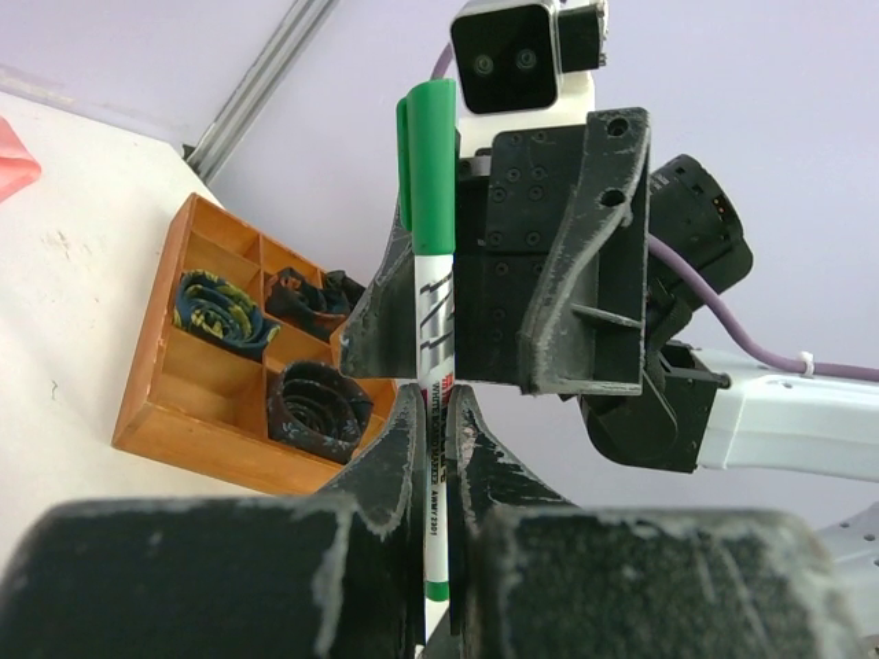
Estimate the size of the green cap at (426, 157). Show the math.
True size ≈ 3.9 cm
Edge pixels: (426, 83), (426, 254)
Size in the image = 254 − 83 = 171 px
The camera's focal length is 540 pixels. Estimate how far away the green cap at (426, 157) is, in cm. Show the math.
Depth = focal length × true size ÷ size in the image = 540 × 3.9 ÷ 171 = 12.3 cm
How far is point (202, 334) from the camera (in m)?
0.42
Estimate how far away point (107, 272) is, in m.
0.48
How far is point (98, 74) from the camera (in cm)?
62.8
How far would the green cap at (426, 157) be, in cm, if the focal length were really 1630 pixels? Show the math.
Depth = focal length × true size ÷ size in the image = 1630 × 3.9 ÷ 171 = 37.2 cm
